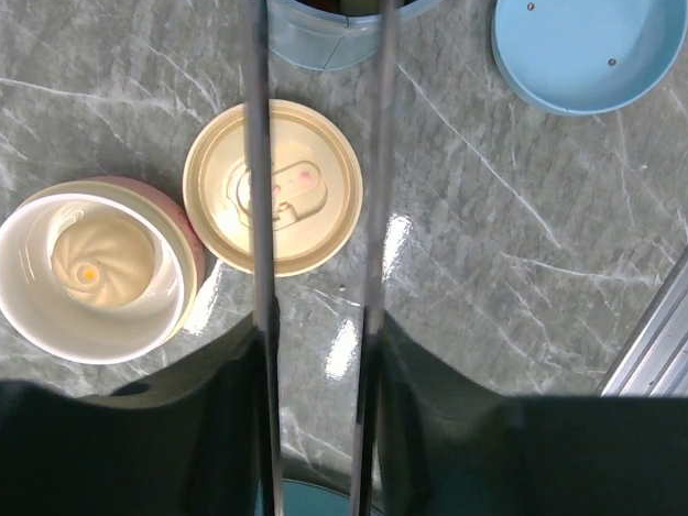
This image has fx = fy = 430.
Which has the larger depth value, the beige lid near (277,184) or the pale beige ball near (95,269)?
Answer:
The beige lid
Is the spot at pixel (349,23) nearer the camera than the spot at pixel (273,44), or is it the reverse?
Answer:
The spot at pixel (349,23)
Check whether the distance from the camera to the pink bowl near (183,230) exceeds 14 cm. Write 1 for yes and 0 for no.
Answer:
1
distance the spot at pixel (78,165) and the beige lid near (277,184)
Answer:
Approximately 13.2 cm
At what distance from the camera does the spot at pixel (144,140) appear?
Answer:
Approximately 28.2 cm
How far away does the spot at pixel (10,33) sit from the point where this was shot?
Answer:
Approximately 25.6 cm
